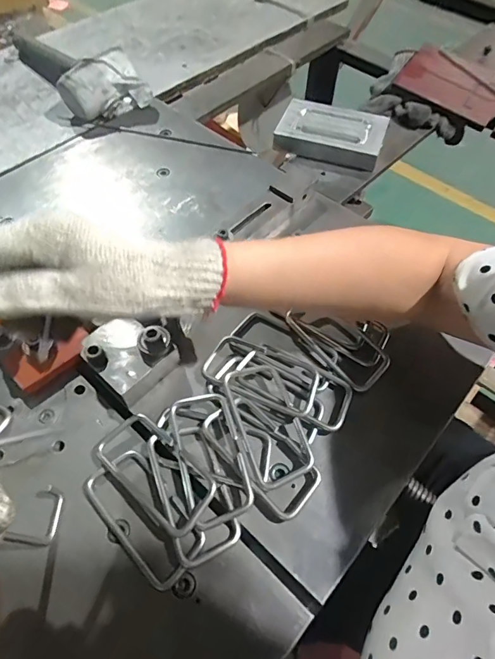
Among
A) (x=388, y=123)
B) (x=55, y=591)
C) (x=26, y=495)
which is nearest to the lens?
(x=55, y=591)

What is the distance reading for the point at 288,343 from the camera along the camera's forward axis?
419 mm

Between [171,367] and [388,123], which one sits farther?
[388,123]

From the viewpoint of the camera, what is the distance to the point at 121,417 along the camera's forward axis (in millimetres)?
378

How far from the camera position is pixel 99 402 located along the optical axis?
0.383m

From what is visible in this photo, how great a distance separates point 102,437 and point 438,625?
28.0 centimetres

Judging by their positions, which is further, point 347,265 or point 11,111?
point 11,111

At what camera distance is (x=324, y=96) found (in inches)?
41.14

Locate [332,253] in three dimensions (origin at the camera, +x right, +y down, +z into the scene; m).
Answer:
(0.064, -0.057, 0.321)

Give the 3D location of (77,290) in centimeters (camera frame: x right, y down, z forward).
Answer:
(-9.9, -2.3, 24.6)

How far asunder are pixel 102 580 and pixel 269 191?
426 millimetres

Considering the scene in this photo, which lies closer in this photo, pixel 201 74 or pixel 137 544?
pixel 137 544

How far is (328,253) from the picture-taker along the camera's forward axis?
32.1 centimetres

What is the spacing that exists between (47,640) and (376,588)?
54.9 centimetres

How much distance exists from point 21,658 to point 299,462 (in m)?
0.233

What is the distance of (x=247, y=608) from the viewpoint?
0.301m

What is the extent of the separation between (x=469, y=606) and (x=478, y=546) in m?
0.037

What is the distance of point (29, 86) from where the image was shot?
27.27 inches

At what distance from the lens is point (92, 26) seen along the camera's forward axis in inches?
31.69

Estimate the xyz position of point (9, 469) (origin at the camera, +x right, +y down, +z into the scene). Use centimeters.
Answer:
(-19.8, 11.7, 35.1)

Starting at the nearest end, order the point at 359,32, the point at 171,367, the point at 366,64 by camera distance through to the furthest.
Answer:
the point at 171,367 → the point at 366,64 → the point at 359,32

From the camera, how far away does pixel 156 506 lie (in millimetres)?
334

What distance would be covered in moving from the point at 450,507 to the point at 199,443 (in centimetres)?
20.5
